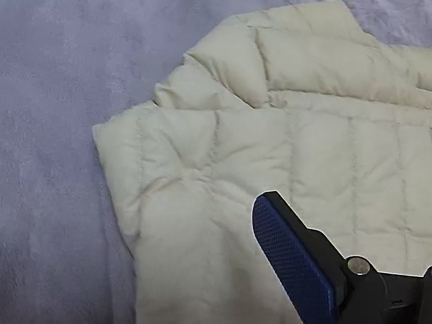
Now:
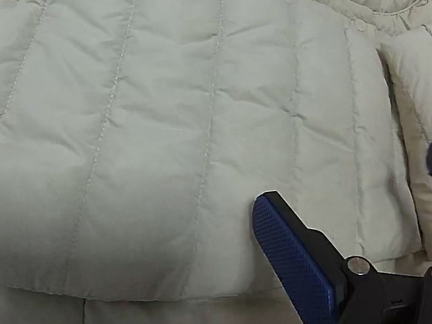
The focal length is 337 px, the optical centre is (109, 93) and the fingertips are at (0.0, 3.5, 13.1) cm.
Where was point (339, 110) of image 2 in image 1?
out of view
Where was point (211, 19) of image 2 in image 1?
[348, 169]
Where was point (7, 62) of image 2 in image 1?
[196, 249]
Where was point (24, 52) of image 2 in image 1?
[208, 237]
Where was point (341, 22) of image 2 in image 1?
[426, 122]
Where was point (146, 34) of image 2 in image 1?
[306, 200]
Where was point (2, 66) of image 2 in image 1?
[192, 253]
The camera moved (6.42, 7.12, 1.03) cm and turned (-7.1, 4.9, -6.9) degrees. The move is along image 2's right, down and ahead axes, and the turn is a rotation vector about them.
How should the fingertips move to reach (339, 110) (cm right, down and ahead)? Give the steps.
In image 1: out of view, so can't triangulate
Depth ≈ 14.0 cm
Right of the camera ≈ 11.5 cm
Down from the camera ≈ 0.8 cm
Offset = (right, down, depth) − fingertips = (11.5, 0.8, 14.0) − (0.0, 3.5, 13.1) = (11.5, -2.7, 0.9) cm
Between the fingers? no
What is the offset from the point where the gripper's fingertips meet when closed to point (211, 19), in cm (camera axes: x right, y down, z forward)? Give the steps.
In image 1: (348, 169)
Lens distortion: too large to triangulate
Depth ≈ 15.2 cm
Right of the camera ≈ 4.8 cm
Down from the camera ≈ -3.5 cm
Offset = (right, down, depth) − fingertips = (4.8, -3.5, 15.2) − (0.0, 3.5, 13.1) = (4.8, -7.0, 2.1) cm
Between the fingers? no
